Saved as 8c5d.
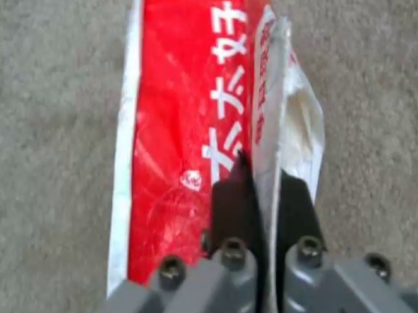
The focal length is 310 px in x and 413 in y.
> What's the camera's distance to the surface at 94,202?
15.0cm
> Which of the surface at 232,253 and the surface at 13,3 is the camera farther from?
The surface at 13,3
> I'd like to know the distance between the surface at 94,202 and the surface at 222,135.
6.6cm
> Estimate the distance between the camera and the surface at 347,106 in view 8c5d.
16.0cm
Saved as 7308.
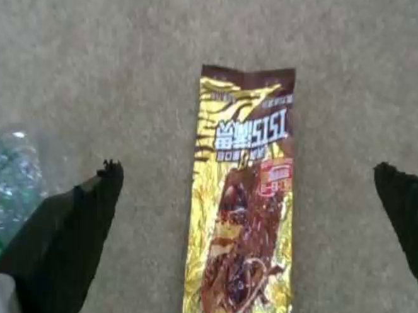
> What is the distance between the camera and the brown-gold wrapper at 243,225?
20.3cm
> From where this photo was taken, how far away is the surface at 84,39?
26.3cm
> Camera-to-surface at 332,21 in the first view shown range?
17.2cm
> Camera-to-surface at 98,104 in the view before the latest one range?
16.1cm
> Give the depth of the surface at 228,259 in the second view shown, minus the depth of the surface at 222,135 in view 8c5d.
5.2cm
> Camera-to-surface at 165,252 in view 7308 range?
21.4cm
